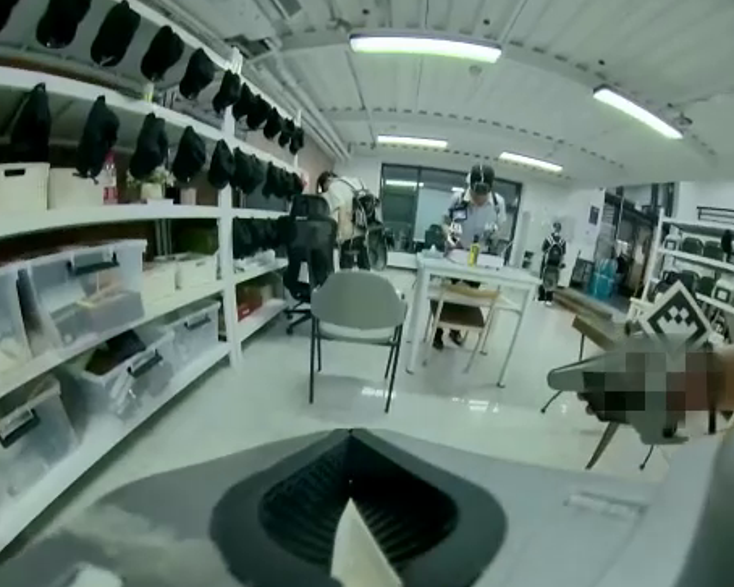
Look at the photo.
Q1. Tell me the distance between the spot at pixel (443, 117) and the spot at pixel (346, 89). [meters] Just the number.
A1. 1.57

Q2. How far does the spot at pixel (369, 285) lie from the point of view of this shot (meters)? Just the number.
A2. 0.97

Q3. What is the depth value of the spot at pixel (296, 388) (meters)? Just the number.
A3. 1.37

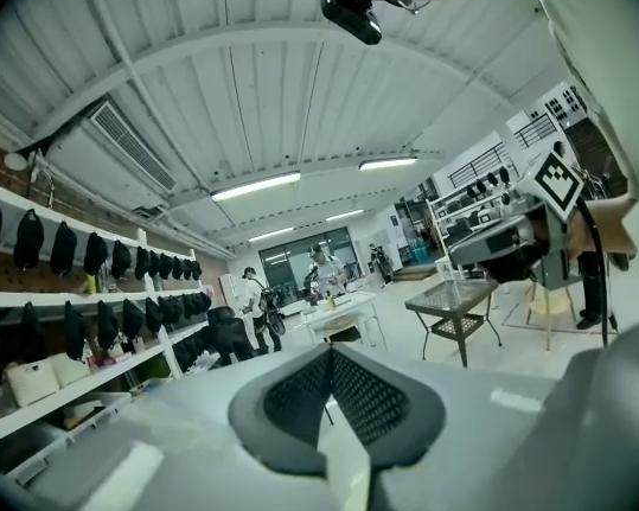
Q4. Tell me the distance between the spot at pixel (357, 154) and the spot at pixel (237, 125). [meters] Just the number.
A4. 2.02

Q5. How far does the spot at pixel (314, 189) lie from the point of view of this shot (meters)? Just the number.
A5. 3.59

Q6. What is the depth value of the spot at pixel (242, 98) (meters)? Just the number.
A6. 1.26

